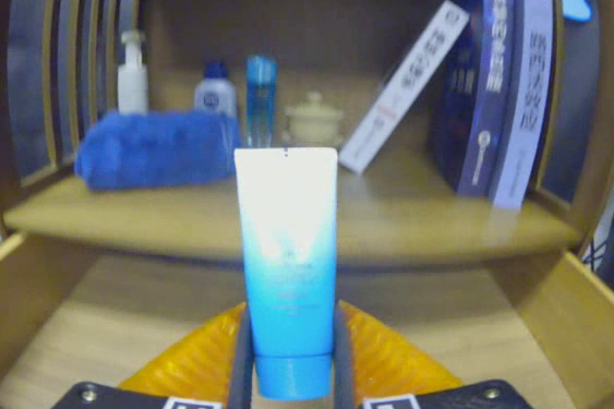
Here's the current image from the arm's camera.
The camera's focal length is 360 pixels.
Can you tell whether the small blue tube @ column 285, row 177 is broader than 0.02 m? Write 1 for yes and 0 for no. 1
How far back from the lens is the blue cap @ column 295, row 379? Close to 11.4 cm.
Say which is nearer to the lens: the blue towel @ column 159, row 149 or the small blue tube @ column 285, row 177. Pretty sure it's the small blue tube.
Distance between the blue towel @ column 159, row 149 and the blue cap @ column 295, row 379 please 26.4 cm
